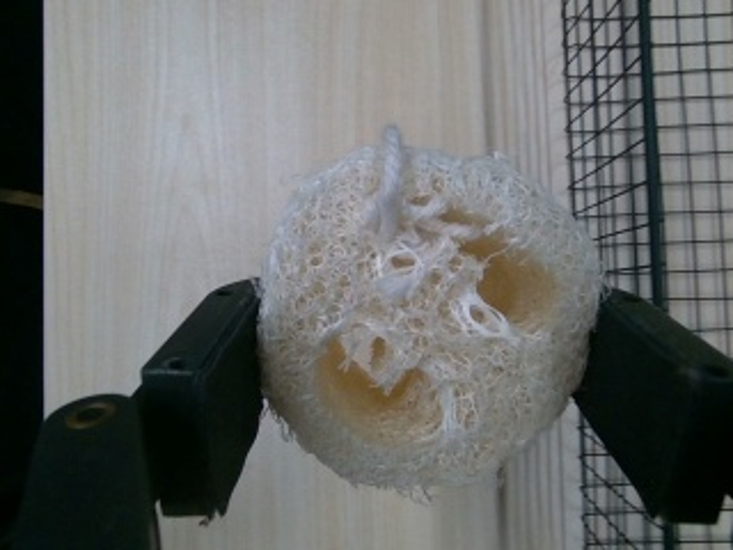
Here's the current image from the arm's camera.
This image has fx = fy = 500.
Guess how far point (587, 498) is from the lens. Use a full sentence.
From the look of it, point (587, 498) is 21.8 cm from the camera.
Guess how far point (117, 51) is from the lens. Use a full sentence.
From the look of it, point (117, 51) is 23.8 cm from the camera.
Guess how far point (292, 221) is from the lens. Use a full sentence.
From the look of it, point (292, 221) is 6.8 cm from the camera.
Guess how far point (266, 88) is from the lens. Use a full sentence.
From the look of it, point (266, 88) is 23.4 cm from the camera.
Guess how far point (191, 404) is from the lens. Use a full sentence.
From the look of it, point (191, 404) is 6.4 cm from the camera.
